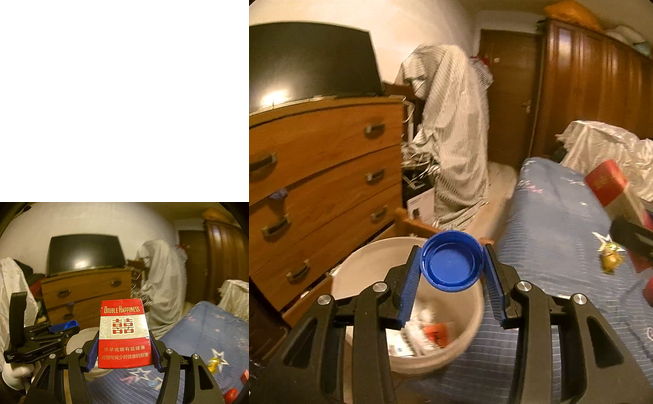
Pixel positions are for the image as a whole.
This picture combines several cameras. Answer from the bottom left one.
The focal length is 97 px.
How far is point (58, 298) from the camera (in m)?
0.55
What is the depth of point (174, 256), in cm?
129.5
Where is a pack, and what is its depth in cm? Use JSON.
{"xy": [123, 334], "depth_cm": 10.1}
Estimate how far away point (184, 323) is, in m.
0.53
